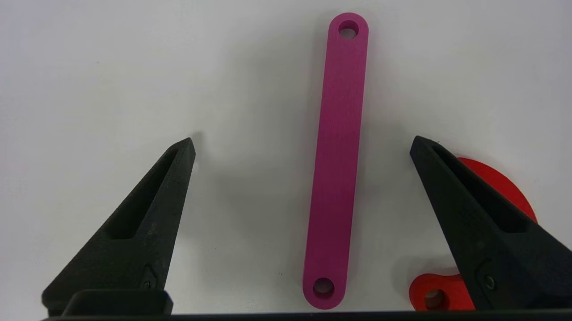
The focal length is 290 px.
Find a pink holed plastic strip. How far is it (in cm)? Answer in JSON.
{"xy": [346, 51], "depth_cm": 13.1}
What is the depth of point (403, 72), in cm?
13.5
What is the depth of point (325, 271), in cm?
12.0
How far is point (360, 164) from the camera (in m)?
0.13
